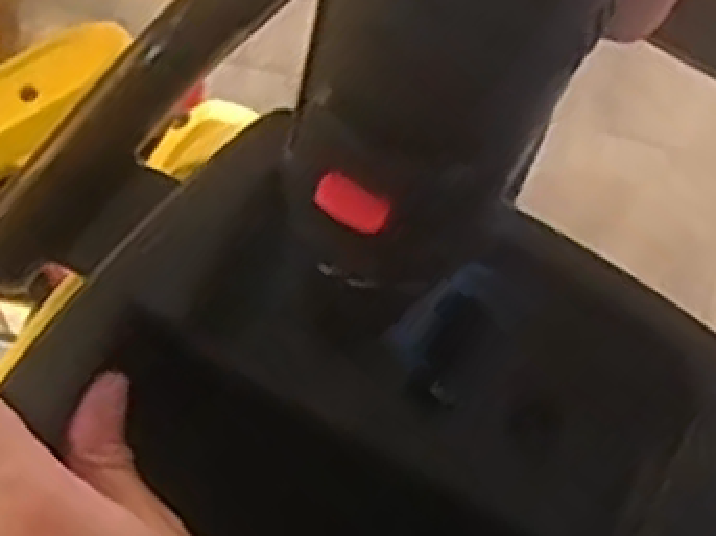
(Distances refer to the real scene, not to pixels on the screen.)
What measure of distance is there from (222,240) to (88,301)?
4.4 cm

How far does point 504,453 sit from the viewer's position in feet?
1.255

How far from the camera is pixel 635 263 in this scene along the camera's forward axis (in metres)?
1.110

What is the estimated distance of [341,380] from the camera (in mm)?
376

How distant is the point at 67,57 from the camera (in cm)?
105.8

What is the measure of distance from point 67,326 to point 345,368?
0.085 m

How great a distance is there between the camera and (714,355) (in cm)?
38.0

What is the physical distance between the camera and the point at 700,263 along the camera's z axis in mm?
1102

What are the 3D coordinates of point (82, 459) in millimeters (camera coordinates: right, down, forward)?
(-80, 56, 348)

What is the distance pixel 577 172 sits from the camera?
1099mm

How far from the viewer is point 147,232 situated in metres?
0.359

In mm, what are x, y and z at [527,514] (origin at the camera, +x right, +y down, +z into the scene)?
(53, 78, 379)

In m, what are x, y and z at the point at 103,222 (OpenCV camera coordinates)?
(-0.103, -0.018, 0.489)

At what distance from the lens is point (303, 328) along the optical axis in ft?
1.225

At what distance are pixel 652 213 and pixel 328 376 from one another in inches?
30.64
